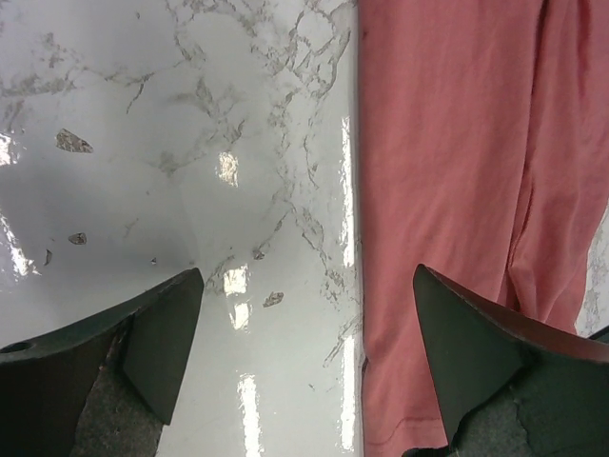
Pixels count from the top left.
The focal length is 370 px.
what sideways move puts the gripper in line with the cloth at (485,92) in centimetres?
10.5cm right

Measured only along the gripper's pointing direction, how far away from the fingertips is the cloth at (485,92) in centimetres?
11.9cm

